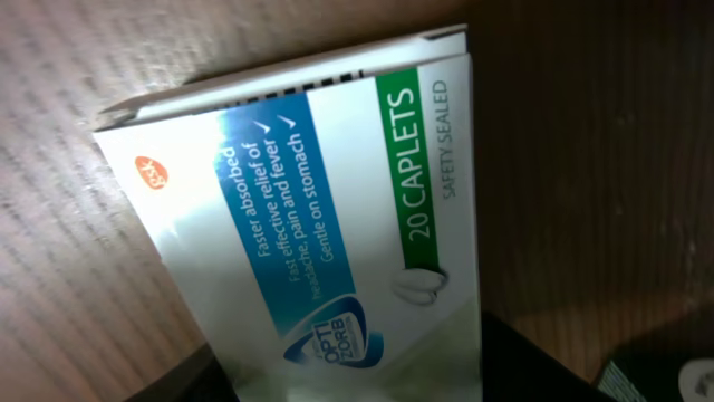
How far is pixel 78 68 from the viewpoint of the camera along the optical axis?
68mm

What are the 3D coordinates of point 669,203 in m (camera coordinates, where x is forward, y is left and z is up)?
(0.093, -0.080, 0.000)

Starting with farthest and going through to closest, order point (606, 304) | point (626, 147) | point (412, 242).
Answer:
point (606, 304)
point (626, 147)
point (412, 242)

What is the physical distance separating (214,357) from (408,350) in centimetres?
3.7

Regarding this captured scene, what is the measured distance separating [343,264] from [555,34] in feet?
0.21

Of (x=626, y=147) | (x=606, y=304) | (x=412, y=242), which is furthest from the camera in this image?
(x=606, y=304)

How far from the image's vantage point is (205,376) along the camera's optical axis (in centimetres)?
6.3

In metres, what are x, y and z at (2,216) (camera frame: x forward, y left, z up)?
(0.080, 0.079, -0.003)

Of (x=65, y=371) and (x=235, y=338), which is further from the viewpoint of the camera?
(x=65, y=371)

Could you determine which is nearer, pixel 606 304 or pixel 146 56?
pixel 146 56

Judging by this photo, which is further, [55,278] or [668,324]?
[668,324]

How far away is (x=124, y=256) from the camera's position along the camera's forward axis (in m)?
0.09

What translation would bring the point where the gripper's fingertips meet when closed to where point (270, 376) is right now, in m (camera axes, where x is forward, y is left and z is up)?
(-0.024, 0.017, -0.001)

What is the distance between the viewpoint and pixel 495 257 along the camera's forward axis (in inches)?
3.75

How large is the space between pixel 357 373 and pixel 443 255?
0.03 m

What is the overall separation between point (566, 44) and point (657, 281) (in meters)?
0.08

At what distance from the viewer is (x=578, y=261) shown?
0.10 meters

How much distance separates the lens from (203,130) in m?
0.05

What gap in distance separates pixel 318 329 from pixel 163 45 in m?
0.06

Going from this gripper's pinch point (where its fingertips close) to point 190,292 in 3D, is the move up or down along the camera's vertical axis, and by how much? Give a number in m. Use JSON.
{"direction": "up", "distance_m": 0.018}

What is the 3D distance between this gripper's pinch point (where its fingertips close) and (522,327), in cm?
5.1

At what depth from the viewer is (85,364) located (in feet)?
0.33

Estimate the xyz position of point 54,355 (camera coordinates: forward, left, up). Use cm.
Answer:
(9.9, 8.4, -4.2)

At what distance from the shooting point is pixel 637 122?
83 millimetres

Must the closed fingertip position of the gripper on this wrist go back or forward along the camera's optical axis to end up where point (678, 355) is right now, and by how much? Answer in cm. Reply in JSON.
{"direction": "forward", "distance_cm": 1.8}

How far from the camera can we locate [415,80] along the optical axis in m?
0.05

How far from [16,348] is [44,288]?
0.97 inches
